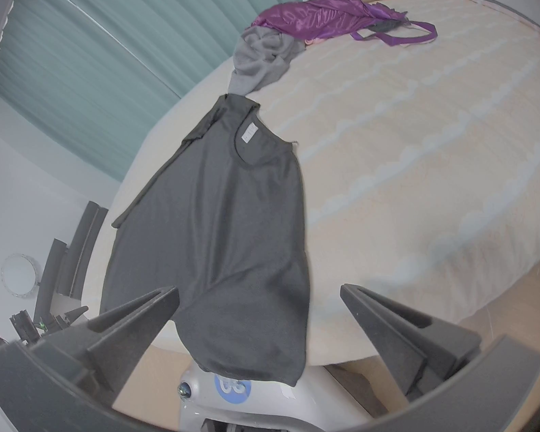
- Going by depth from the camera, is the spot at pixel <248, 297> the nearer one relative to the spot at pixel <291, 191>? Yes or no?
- Yes.
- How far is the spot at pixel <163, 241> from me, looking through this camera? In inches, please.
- 10.8 inches.
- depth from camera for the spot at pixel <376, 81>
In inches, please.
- 7.2 inches.
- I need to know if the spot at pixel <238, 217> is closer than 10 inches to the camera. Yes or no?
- Yes.
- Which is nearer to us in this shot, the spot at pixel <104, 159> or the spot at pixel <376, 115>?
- The spot at pixel <376, 115>.
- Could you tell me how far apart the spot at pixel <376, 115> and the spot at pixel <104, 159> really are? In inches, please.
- 109.7 inches.
